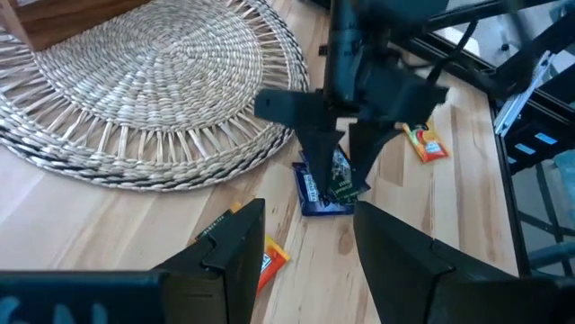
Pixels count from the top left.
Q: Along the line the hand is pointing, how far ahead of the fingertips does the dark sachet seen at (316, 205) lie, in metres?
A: 0.187
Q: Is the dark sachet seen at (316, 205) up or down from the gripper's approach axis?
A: down
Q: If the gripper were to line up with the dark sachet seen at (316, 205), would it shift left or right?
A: right
